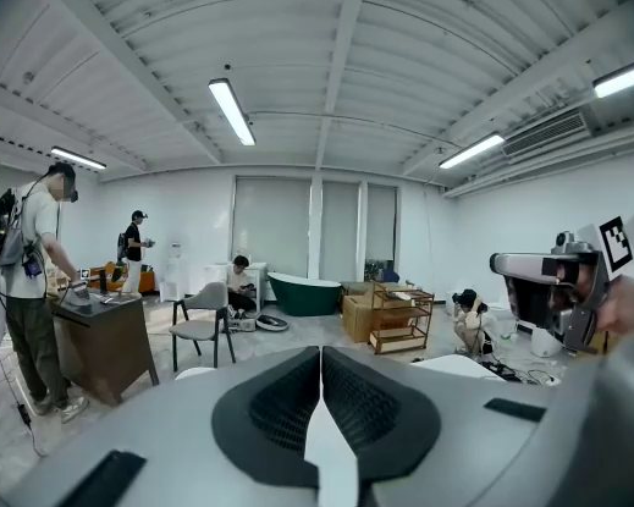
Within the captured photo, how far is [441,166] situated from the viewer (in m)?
2.468

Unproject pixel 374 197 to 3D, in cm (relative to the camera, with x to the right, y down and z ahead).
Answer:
(121.6, -119.6, 373.4)

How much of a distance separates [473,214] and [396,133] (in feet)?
8.013

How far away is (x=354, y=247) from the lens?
12.310 feet

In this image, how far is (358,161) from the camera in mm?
3304

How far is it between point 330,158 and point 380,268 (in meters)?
2.433

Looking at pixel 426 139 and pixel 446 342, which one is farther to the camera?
pixel 426 139

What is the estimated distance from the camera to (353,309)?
2.289 metres

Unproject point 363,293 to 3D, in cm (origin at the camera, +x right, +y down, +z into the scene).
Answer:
(74.6, 65.0, 288.3)

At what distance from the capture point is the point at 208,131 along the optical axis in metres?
2.357

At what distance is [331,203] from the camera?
369.2 centimetres

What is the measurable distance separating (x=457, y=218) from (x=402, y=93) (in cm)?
323.7

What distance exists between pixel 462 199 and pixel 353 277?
3058 mm

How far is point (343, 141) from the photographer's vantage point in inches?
106.92

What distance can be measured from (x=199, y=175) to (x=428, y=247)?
200.92 inches

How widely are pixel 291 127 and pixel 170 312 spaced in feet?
11.446

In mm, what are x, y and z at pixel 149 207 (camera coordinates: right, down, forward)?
(-3697, -1029, 3214)

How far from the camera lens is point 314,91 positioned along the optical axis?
5.519 ft

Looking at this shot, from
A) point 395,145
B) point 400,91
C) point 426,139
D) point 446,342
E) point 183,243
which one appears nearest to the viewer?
point 400,91

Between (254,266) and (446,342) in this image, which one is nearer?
(446,342)

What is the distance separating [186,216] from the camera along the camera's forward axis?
331.5cm

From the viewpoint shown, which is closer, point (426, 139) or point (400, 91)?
point (400, 91)

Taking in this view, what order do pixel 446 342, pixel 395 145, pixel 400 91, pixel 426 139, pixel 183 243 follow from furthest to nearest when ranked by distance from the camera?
pixel 183 243
pixel 395 145
pixel 426 139
pixel 446 342
pixel 400 91
